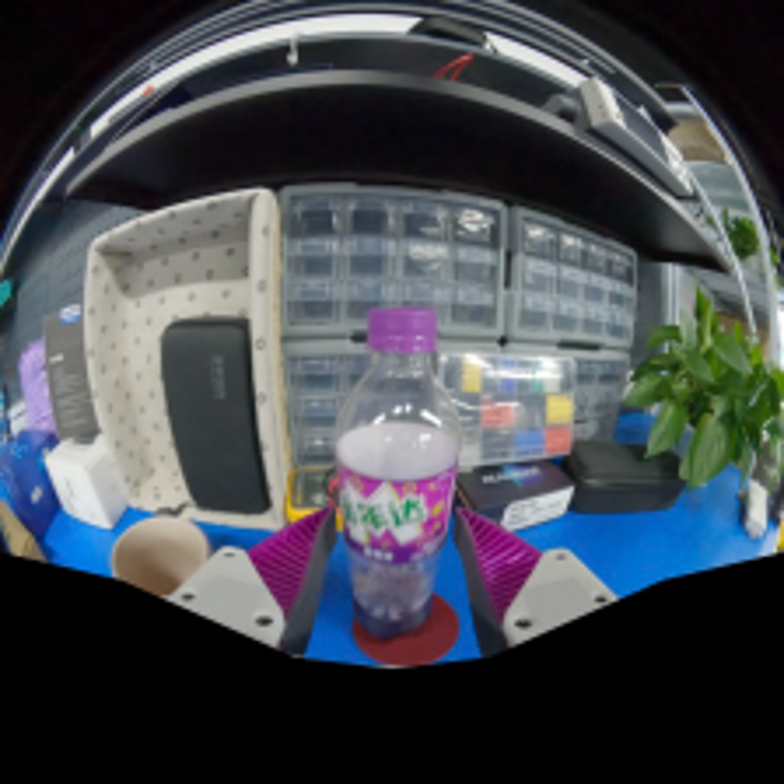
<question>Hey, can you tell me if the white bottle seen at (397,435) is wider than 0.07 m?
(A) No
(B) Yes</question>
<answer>(A)</answer>
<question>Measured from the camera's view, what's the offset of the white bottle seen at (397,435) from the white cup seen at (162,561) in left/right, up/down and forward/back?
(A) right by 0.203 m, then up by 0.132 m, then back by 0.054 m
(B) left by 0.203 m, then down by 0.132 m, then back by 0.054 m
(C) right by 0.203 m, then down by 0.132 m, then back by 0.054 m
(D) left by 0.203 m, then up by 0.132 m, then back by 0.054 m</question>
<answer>(A)</answer>
